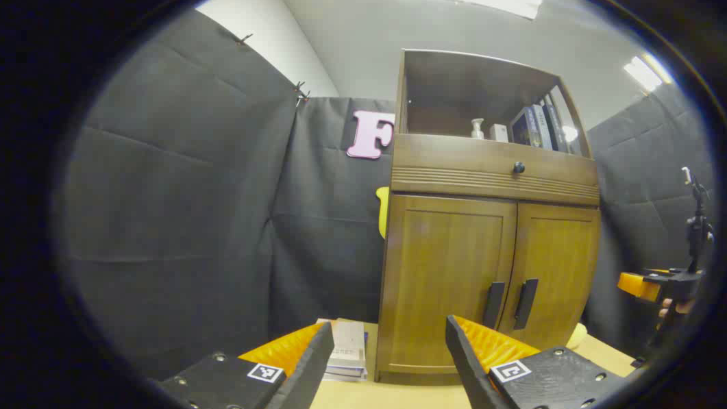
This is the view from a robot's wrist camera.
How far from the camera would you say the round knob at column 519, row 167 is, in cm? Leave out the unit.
40.5

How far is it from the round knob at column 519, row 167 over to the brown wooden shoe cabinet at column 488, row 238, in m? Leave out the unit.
0.205

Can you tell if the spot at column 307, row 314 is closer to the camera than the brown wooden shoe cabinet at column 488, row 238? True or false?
False.

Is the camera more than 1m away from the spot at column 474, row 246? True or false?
False.

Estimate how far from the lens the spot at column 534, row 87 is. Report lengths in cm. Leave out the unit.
53.7

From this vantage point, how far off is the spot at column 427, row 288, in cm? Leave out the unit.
43.1

